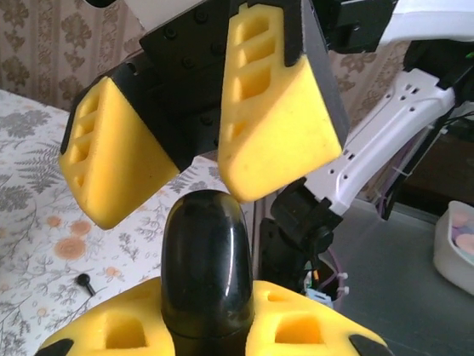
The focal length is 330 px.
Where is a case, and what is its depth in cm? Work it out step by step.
Location: (206, 271)
Edges: (161, 285), (252, 285)
Apparent size = 252 - 161 = 91 px
True size ~ 1.9 cm
Depth = focal length * true size / apparent size = 330 * 1.9 / 91 = 6.9 cm
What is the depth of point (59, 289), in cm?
39.8
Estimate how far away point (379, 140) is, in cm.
40.7
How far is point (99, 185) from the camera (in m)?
0.124
